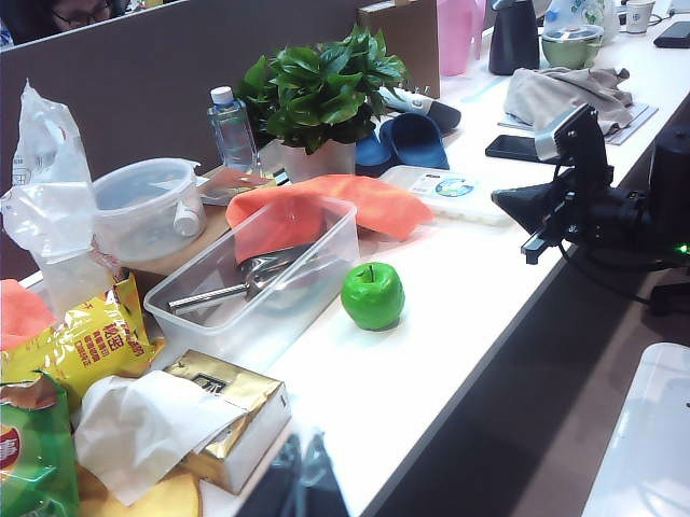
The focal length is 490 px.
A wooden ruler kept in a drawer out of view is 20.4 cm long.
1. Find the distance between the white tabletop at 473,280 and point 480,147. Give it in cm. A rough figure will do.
44 cm
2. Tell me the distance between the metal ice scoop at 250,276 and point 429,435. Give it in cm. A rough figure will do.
32 cm
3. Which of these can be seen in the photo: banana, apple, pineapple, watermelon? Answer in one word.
Apple
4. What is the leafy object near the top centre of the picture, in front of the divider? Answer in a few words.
A potted green plant
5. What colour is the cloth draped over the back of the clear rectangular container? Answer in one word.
Orange
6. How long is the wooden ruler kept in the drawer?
The wooden ruler is 20.4 cm long.
